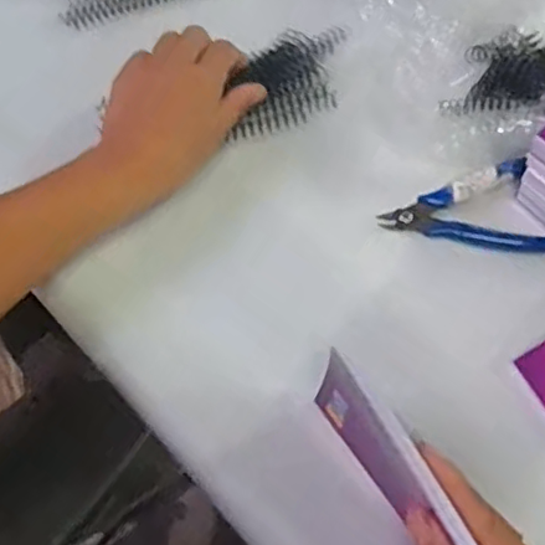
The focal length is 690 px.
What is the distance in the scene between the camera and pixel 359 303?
441 millimetres

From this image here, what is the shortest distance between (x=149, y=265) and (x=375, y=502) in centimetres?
18.4

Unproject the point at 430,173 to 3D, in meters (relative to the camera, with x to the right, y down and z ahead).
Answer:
(0.107, -0.069, 0.467)

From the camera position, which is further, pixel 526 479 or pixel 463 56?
pixel 463 56

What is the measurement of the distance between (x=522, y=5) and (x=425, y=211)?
7.53 inches

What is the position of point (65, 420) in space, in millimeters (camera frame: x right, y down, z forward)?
(-308, 209, 1086)

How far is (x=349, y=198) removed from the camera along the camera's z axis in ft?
1.524

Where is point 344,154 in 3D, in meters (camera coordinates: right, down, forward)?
(0.050, -0.083, 0.477)

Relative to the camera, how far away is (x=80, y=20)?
1.733 ft

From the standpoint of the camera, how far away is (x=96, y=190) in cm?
40.5

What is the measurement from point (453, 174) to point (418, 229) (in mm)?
47

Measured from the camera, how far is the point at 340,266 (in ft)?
1.478

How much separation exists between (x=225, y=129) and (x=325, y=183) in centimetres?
7.7

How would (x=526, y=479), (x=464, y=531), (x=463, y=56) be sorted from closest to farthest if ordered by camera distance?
(x=464, y=531), (x=526, y=479), (x=463, y=56)

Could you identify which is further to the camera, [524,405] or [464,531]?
[524,405]

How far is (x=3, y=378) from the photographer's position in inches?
23.56

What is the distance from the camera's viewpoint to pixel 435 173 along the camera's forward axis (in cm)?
46.6

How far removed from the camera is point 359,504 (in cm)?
40.6

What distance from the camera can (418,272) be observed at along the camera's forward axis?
0.444m

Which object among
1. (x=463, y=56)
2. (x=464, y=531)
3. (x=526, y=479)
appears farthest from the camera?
(x=463, y=56)

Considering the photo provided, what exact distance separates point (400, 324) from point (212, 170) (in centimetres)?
15.6

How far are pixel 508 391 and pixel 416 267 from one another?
0.285 ft
